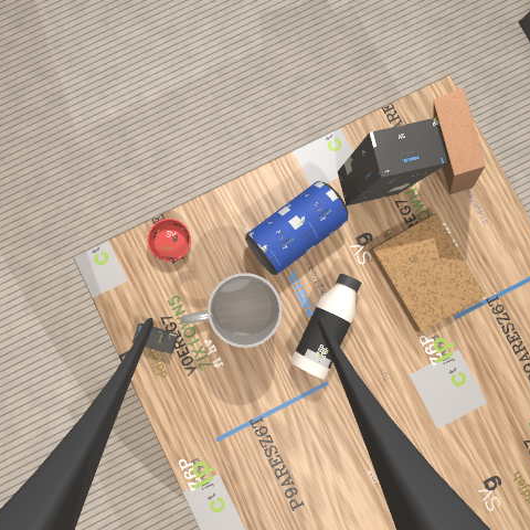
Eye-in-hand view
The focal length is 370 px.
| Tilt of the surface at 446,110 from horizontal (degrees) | 29 |
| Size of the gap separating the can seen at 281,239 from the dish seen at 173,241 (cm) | 7.2 |
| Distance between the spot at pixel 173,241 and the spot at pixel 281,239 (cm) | 15.4 |
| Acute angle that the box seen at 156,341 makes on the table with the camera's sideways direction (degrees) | 16 |
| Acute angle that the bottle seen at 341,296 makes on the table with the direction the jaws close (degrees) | 63 |
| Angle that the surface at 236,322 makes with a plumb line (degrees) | 90 |
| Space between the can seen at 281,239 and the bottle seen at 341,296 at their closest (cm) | 4.9 |
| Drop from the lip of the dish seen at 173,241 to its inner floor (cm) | 1.9 |
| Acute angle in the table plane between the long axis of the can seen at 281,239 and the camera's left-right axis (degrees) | 37 |
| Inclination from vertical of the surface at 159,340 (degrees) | 90 |
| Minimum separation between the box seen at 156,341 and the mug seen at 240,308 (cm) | 3.0 |
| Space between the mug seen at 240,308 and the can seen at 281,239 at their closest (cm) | 1.5 |
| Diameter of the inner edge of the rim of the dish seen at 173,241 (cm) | 5.4 |
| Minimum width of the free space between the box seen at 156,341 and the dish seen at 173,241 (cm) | 8.8 |
